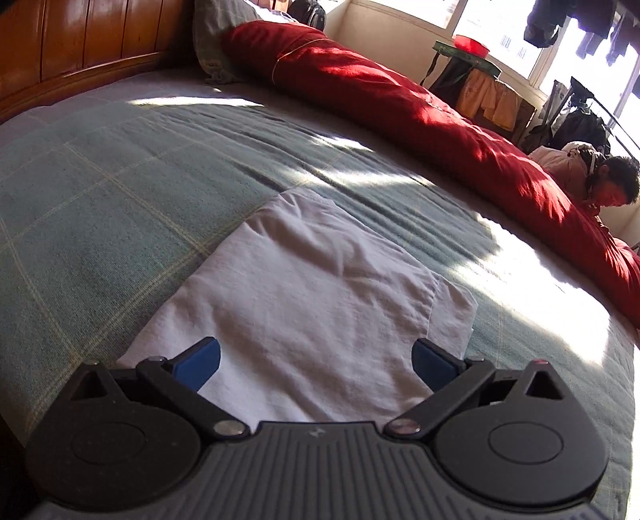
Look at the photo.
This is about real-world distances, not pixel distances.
> What distance separates the point at (488,123) from the point at (145,263)?
As the crow flies, the point at (488,123) to the point at (145,263) is 1.786 m.
> The point at (508,149) — depth?
Measured from the camera, the point at (508,149) is 0.707 m away.
> In this photo, does the point at (488,123) lie less than 3 m from the point the shot was taken from? True or false?
true
> Range to the point at (145,263)?
The camera sees the point at (145,263) at a depth of 0.214 m.
> Depth reading at the point at (317,72)?
Measured from the camera, the point at (317,72) is 0.614 m away.
> Measure the straight-line distance from the point at (317,72) to the point at (339,295).
Taking depth into account, the point at (317,72) and the point at (339,295) are 0.631 m apart.
> How do the point at (139,269) and the point at (566,190) compare, which is closer to the camera?
Of the point at (139,269) and the point at (566,190), the camera is closer to the point at (139,269).
